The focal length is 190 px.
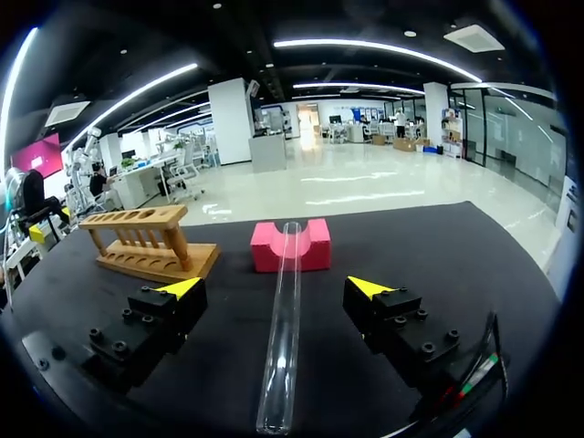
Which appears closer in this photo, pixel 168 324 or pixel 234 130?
pixel 168 324

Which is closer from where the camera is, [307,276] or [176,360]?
[176,360]

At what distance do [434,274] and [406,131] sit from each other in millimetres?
6536

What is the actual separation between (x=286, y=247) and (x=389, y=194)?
8.396ft

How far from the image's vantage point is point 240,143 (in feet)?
15.36

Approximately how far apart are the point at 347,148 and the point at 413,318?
18.405ft

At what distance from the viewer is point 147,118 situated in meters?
4.73

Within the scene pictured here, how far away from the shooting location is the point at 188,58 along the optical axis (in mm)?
2325

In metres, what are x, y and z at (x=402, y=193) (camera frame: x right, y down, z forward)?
(1.674, -0.254, 2.255)

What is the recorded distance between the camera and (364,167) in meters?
3.42

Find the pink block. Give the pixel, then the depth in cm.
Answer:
[315,249], 18.4 cm

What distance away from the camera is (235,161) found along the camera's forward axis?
4.88m

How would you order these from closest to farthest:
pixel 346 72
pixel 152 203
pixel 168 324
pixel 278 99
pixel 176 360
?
pixel 168 324
pixel 176 360
pixel 152 203
pixel 346 72
pixel 278 99

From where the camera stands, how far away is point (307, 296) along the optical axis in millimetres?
165

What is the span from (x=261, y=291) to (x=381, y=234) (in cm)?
17.2

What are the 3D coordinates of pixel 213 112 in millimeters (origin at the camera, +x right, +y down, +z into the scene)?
(-1752, -2596, 4326)

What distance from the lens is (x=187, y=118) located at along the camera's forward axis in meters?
5.16

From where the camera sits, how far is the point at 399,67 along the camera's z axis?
3.29m
